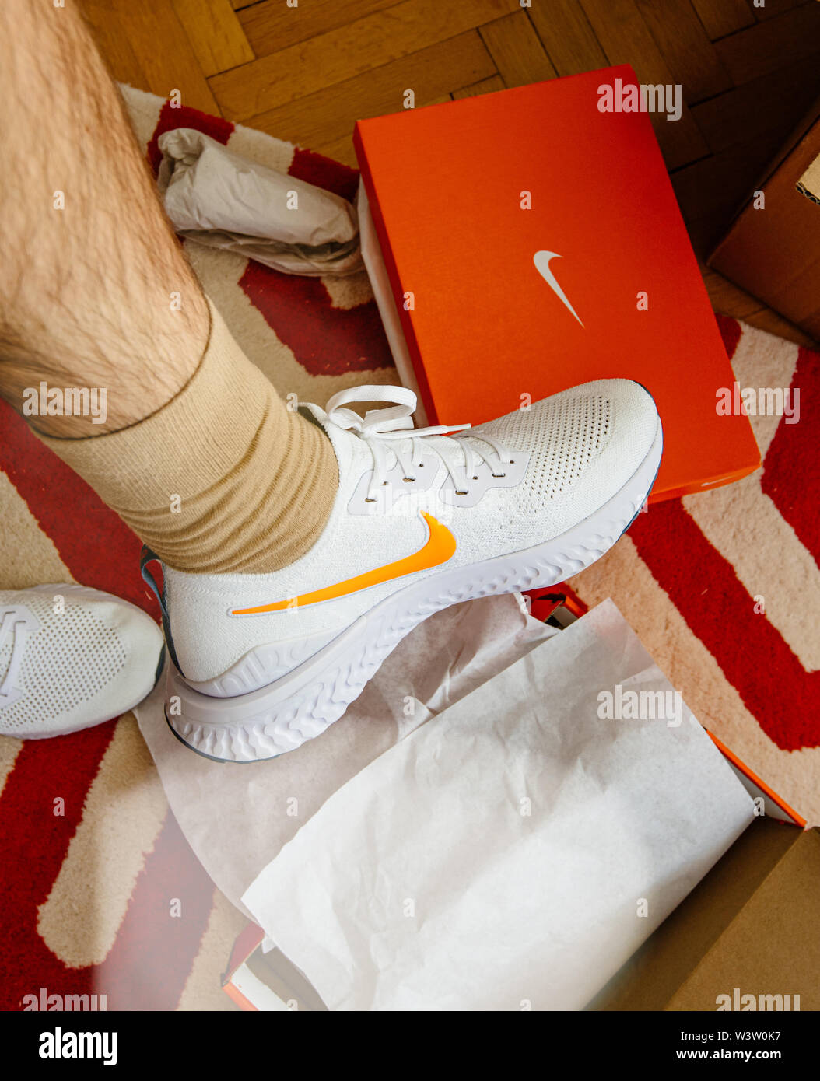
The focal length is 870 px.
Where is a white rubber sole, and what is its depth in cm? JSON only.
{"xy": [382, 634], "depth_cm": 47.9}
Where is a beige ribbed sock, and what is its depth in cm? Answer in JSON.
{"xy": [215, 469], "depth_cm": 35.0}
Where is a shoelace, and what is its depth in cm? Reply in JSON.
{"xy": [404, 430], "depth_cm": 51.0}
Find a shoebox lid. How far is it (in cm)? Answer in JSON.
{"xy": [578, 276], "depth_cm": 52.8}
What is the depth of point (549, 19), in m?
0.655
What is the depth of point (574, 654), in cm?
48.3
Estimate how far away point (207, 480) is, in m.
0.351
